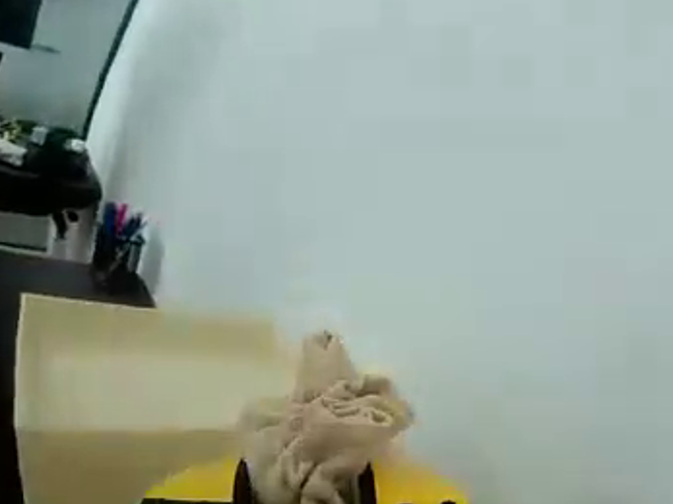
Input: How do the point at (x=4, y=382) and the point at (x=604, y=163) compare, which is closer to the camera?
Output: The point at (x=604, y=163).
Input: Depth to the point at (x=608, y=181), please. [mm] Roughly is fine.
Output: 173 millimetres.
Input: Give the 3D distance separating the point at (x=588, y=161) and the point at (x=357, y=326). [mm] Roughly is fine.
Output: 187 millimetres.
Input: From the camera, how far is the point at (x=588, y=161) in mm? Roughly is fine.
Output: 182 millimetres.
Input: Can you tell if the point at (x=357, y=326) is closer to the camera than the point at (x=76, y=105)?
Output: Yes.
